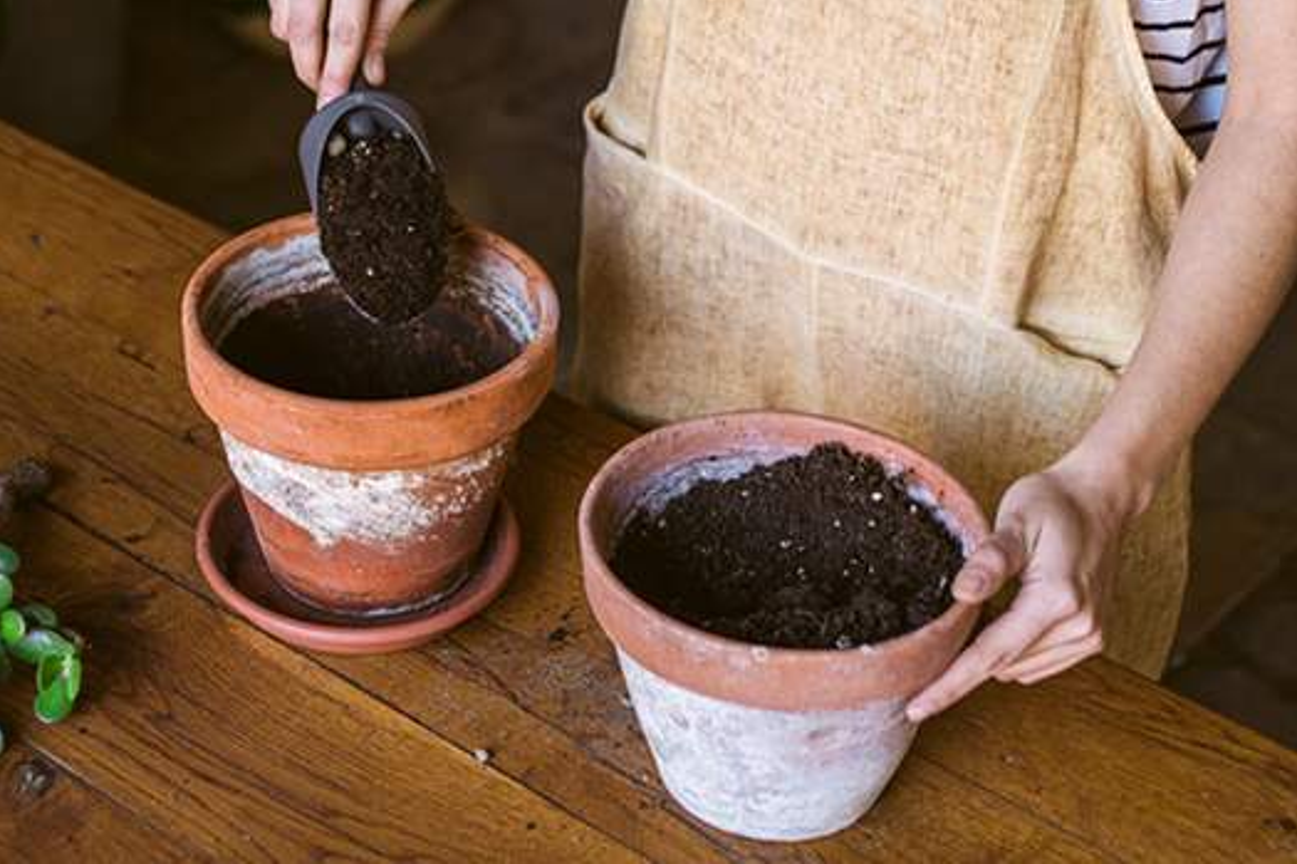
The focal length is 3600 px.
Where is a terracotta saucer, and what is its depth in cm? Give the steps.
Position in the image: (330, 627)
Opposite edges: (201, 573), (493, 600)
Apparent size = sqrt((493 - 201)**2 + (600 - 573)**2) = 293 px
Physical size ~ 14.0 cm
Depth = focal length * physical size / apparent size = 3600 * 14.0 / 293 = 172.0 cm
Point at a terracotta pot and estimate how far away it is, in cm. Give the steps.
Position in the image: (766, 694)
Opposite edges: (696, 422), (820, 833)
Apparent size = sqrt((820 - 696)**2 + (833 - 422)**2) = 429 px
Physical size ~ 18.5 cm
Depth = focal length * physical size / apparent size = 3600 * 18.5 / 429 = 155.2 cm
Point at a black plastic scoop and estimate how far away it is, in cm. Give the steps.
Position in the image: (377, 204)
Opposite edges: (350, 92), (404, 320)
Apparent size = sqrt((404 - 350)**2 + (320 - 92)**2) = 234 px
Physical size ~ 11.1 cm
Depth = focal length * physical size / apparent size = 3600 * 11.1 / 234 = 170.8 cm
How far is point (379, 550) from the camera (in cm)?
167.2
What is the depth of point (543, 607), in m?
1.723
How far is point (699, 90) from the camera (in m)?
1.956
